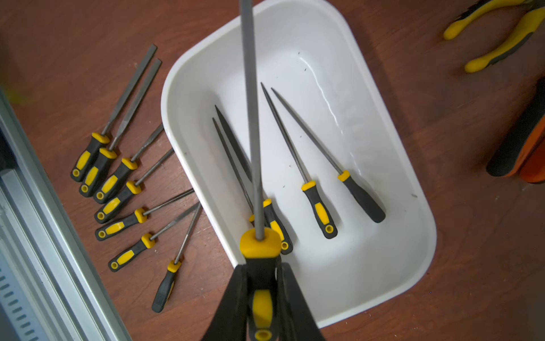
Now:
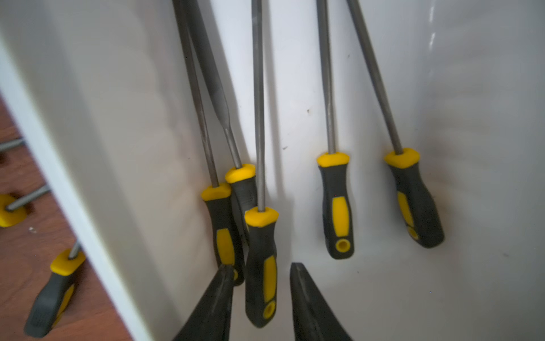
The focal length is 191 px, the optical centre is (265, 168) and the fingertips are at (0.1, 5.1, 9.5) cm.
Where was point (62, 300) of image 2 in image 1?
[170, 288]
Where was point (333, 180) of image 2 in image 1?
[312, 196]
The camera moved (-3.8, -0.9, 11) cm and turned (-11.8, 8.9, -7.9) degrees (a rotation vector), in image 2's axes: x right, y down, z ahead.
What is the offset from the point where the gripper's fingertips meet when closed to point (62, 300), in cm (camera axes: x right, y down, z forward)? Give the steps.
Match in image 1: (170, 288)
Lens distortion: small, but non-square pixels can throw off triangulation
Depth by eye ≈ 11.9 cm
Right of the camera ≈ -12.6 cm
Down from the camera ≈ 7.7 cm
Offset = (right, down, depth) − fingertips = (-12.6, 7.7, 11.9) − (0.1, 5.1, 9.5) = (-12.7, 2.6, 2.4) cm
Between the fingers? no
